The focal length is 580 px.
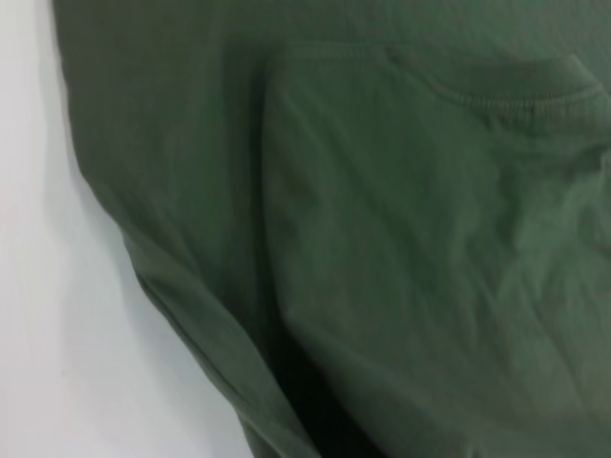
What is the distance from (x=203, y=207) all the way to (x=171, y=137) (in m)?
0.034

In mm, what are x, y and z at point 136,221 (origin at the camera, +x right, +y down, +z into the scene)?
(-64, -4, 229)

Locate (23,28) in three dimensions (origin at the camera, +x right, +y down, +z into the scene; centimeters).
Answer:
(-11.3, -8.4, 24.0)

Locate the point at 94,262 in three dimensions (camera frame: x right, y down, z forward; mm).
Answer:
(-76, 11, 217)

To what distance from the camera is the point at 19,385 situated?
19.2cm

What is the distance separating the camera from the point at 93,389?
20.0cm

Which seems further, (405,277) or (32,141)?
(405,277)

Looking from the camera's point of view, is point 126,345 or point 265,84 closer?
point 126,345

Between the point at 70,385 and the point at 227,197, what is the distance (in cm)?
9.9

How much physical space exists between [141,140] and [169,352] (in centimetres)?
9.0

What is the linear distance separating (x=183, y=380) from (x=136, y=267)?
4.6 cm

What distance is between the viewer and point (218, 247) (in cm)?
24.2

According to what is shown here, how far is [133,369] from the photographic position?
0.682 feet

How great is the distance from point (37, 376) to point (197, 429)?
2.25 inches

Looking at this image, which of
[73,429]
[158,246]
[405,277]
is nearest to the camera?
[73,429]

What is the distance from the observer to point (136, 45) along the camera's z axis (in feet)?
0.852

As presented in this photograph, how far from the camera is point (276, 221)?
25.6 centimetres

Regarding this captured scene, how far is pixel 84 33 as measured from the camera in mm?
251

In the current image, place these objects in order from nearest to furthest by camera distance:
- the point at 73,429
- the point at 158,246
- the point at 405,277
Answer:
the point at 73,429 < the point at 158,246 < the point at 405,277

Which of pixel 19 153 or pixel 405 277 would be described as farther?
pixel 405 277

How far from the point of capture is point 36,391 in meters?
0.193

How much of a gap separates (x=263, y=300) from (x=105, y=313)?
0.206ft

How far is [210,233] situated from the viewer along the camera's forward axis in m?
0.243
